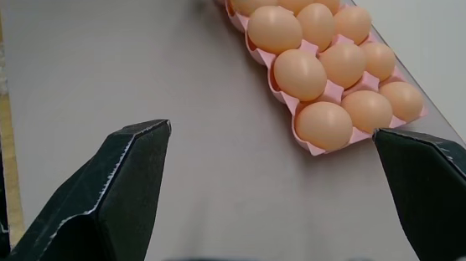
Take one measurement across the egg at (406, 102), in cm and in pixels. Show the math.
True span ≈ 3.9 cm
Edge pixels: (393, 82), (417, 118)
Span in the image = sqrt((417 - 393)^2 + (118 - 82)^2) = 43 px
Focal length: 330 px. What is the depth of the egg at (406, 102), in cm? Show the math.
Depth = focal length * true span / span in the image = 330 * 3.9 / 43 = 29.9 cm
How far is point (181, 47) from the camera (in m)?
0.30
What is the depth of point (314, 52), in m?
0.30
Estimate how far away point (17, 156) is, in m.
0.20
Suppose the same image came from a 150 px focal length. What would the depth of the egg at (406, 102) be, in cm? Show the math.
Depth = focal length * true span / span in the image = 150 * 3.9 / 43 = 13.6 cm
